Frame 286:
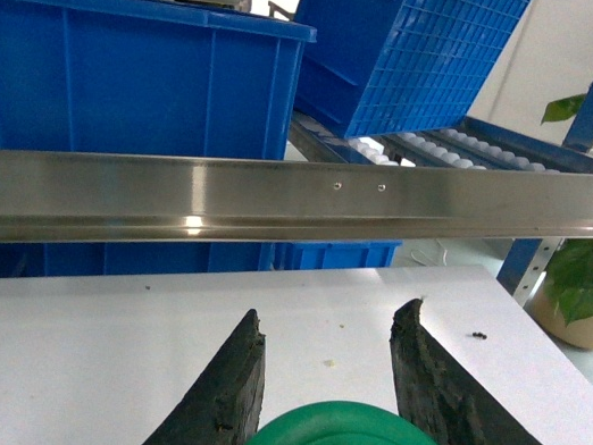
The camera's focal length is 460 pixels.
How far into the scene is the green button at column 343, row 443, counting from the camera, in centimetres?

6.9 centimetres

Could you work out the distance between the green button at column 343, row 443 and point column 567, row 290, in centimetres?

162.6 centimetres

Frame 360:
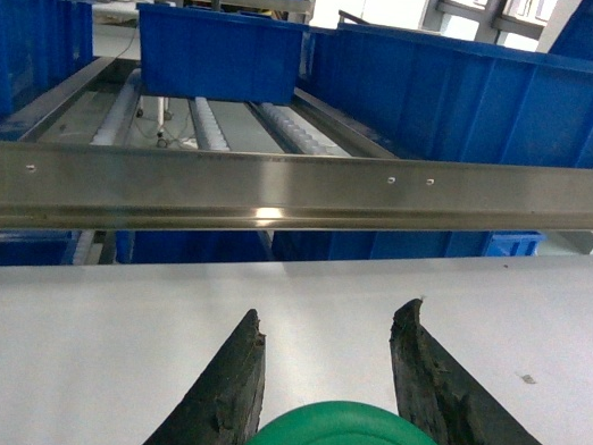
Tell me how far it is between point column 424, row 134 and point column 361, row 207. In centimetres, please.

15.8 centimetres

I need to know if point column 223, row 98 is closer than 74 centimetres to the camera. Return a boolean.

False

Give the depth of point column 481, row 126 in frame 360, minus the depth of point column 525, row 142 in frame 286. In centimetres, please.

-26.2 centimetres

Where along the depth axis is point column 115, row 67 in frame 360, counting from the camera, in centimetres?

116.3 centimetres

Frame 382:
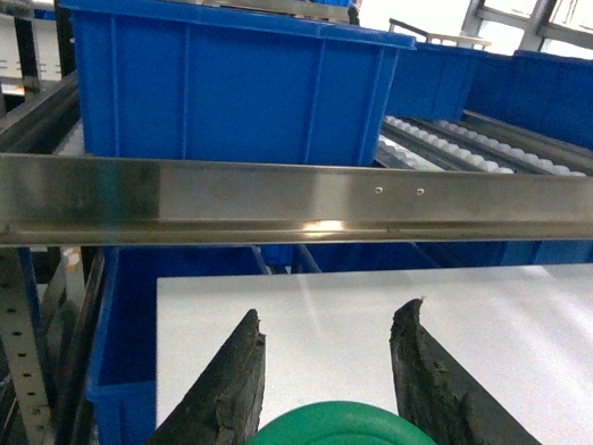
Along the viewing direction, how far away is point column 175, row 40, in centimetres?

41.7 centimetres

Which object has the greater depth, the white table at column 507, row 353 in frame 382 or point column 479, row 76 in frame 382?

Point column 479, row 76 in frame 382

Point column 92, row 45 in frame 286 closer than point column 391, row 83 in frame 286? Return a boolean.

True

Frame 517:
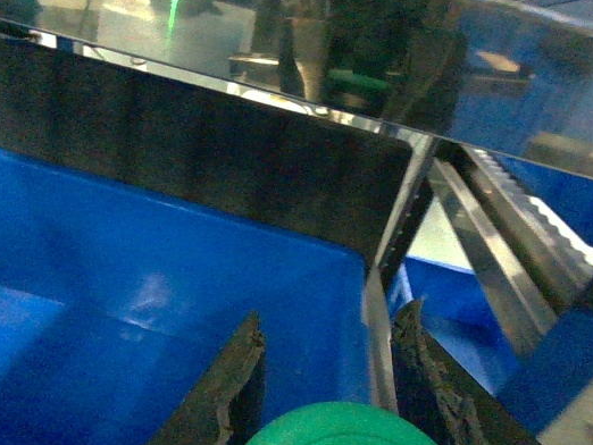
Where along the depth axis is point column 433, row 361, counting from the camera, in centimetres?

7.8 centimetres

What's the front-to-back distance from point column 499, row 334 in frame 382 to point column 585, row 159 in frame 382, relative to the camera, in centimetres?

23.5 centimetres

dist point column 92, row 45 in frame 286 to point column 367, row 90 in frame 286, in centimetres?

43.2 centimetres

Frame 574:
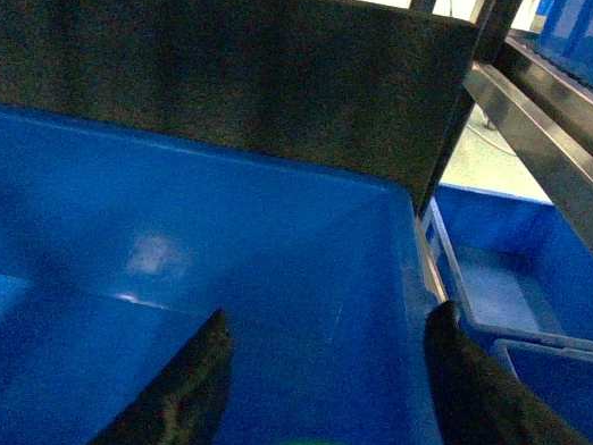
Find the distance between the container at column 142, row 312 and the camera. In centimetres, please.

40.1 centimetres

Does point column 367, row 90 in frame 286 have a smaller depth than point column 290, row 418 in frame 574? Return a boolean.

False

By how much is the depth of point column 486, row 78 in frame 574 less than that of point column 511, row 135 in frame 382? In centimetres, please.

36.0 centimetres

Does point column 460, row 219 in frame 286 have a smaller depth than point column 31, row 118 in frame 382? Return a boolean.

False

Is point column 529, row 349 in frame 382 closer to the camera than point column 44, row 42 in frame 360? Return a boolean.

True

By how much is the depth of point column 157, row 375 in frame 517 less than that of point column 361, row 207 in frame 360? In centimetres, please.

11.5 centimetres

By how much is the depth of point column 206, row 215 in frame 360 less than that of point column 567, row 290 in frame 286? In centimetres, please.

91.6 centimetres

